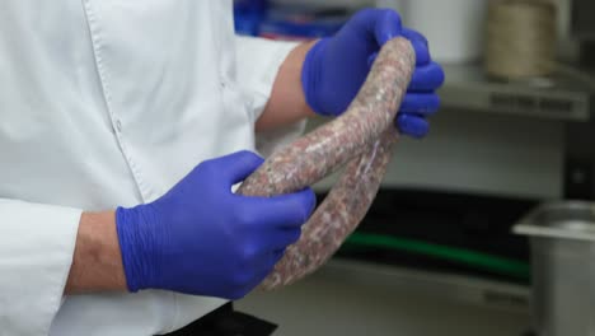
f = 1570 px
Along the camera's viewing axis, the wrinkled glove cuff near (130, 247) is 137 centimeters out.
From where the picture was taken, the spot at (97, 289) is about 139 centimeters away.
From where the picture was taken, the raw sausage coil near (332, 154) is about 140 centimeters away.
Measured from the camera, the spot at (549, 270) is 198 centimeters away.
